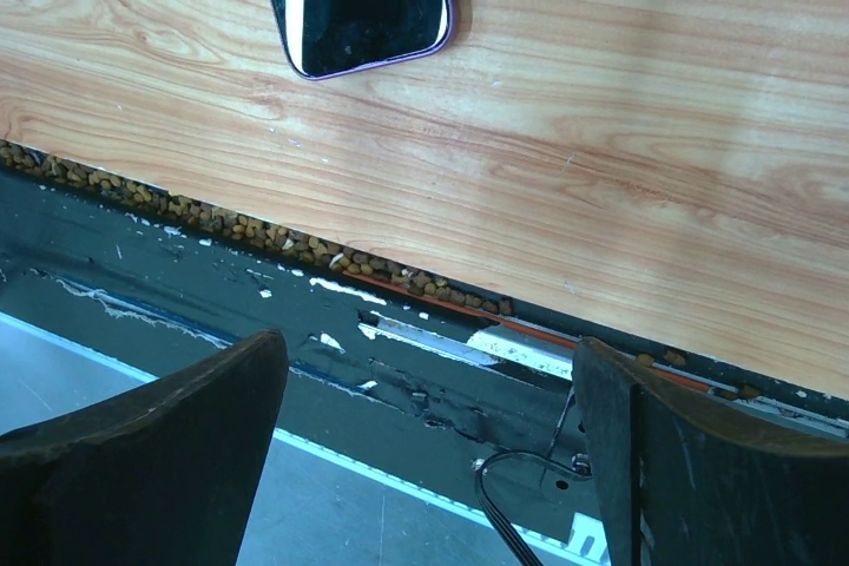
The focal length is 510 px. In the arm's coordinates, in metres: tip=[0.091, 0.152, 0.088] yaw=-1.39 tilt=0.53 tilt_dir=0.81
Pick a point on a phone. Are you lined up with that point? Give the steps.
Phone: at (347, 35)
Going straight down, the gripper lands at: (495, 246)
Gap right in the image ≈ -0.055 m
Gap up in the image ≈ 0.081 m
Image right, in the arm's axes = (cos(yaw), sin(yaw)) = (cos(-1.39), sin(-1.39)) = (0.180, -0.984)
Image up, in the arm's axes = (-sin(yaw), cos(yaw)) = (0.984, 0.180)
Move = gap right × image right + gap up × image up = -0.055 × (0.180, -0.984) + 0.081 × (0.984, 0.180) = (0.070, 0.069) m
New position = tip + move = (0.091, 0.152) + (0.070, 0.069) = (0.161, 0.221) m
Length of the move = √(0.070² + 0.069²) = 0.098 m
Lined up (within 0.02 m)? 0.098 ≥ 0.02, so no
